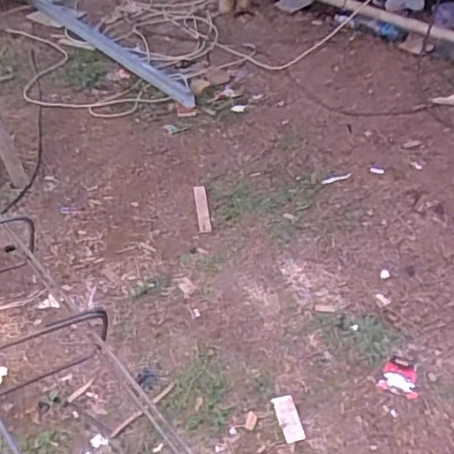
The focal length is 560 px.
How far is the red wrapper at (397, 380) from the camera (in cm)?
146.8
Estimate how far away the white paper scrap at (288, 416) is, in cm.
138.9
